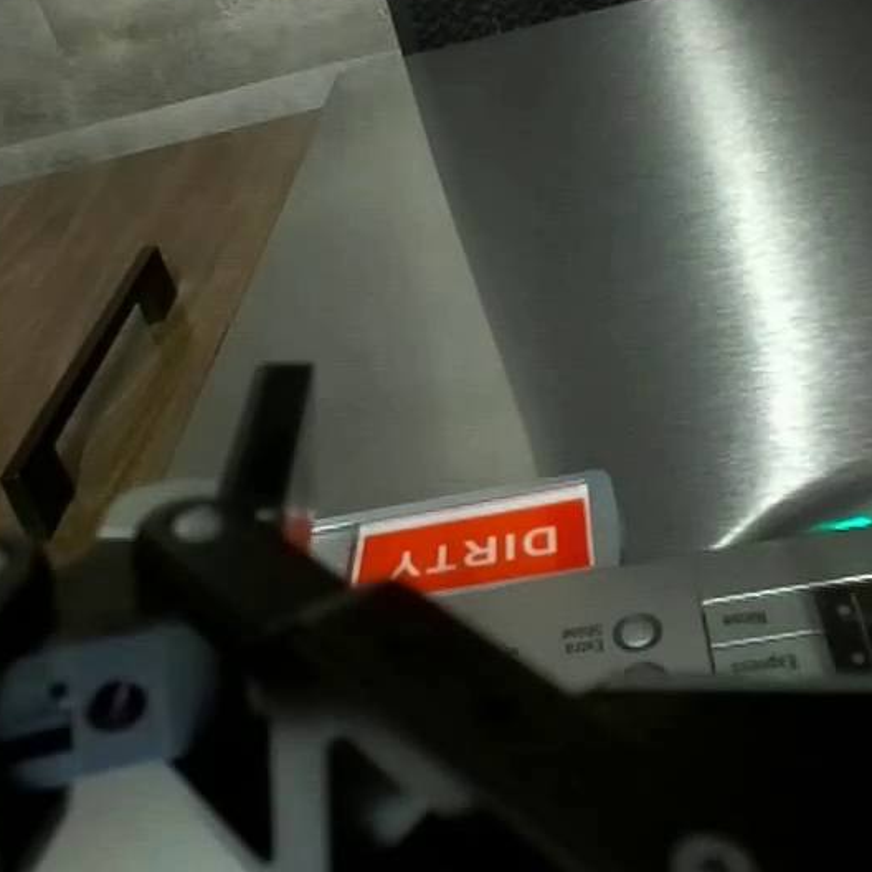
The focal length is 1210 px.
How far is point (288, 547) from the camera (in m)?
0.113
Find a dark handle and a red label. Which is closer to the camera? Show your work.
Dark handle: at (37, 474), depth ≈ 51.3 cm
Red label: at (454, 554), depth ≈ 39.0 cm
Comparison: 39.0 < 51.3
Closer to the camera: red label
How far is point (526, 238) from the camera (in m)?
0.606
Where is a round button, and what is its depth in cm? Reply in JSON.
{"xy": [638, 628], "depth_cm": 33.0}
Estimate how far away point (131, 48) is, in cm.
103.1
